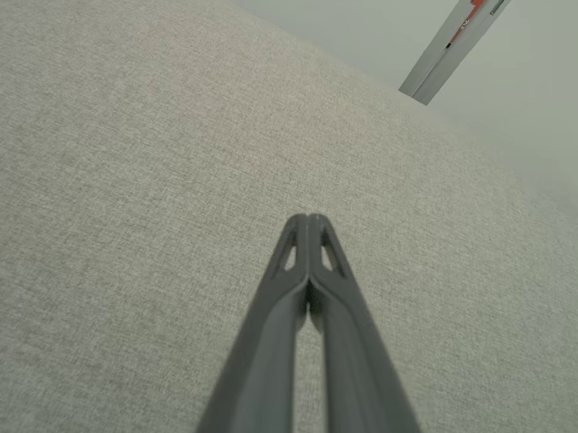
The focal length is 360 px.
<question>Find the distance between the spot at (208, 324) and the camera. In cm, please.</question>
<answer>Looks like 16.5 cm.</answer>
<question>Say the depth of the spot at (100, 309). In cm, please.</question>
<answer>The camera is 15.3 cm from the spot at (100, 309).</answer>
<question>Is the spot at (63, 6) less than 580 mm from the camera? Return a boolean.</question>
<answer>True</answer>
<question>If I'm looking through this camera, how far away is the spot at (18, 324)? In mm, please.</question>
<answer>Its depth is about 140 mm.</answer>
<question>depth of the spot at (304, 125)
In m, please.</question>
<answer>0.278 m from the camera.</answer>
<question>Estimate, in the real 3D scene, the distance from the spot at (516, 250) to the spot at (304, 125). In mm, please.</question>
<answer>Looks like 206 mm.</answer>
